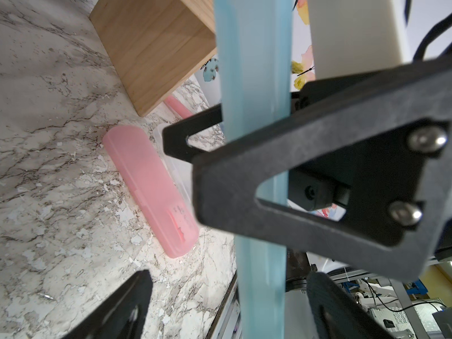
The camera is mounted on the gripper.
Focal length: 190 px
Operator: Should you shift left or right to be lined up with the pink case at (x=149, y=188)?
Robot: Left
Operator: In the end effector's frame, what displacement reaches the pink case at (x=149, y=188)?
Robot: Left: 125 millimeters, down: 67 millimeters, forward: 193 millimeters
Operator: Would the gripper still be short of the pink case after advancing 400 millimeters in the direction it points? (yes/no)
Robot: No
